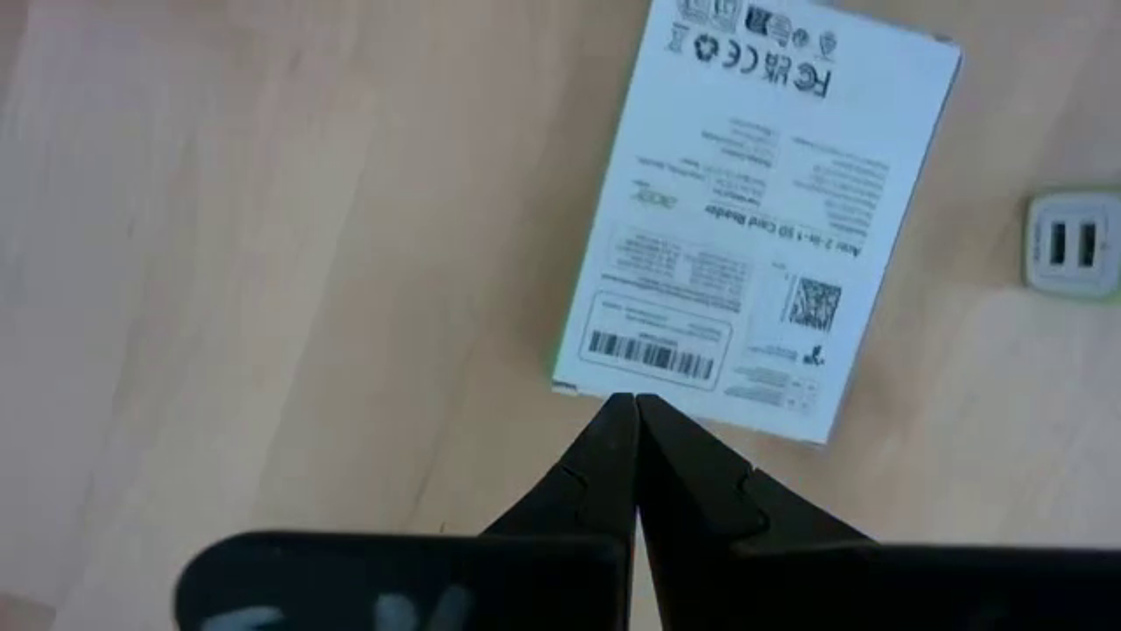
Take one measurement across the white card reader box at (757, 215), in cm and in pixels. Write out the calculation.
True size: about 8.3 cm
Opposite edges: (607, 175), (891, 252)
Size in pixels = sqrt((891 - 607)^2 + (252 - 175)^2) = 294 px
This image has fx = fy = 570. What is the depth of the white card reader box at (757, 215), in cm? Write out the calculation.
Distance = focal length * true size / size in pixels = 570 * 8.3 / 294 = 16.1 cm
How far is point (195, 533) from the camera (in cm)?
16.5
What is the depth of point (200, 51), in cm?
14.9
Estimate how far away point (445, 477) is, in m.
0.170
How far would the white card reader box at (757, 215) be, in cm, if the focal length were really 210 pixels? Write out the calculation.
Distance = focal length * true size / size in pixels = 210 * 8.3 / 294 = 5.9 cm
